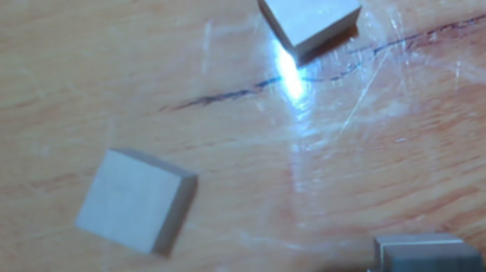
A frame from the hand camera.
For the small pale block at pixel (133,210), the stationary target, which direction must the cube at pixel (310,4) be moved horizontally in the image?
left

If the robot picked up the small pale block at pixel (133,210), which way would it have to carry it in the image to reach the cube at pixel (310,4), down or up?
up

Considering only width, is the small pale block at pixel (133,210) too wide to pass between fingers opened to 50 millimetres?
no

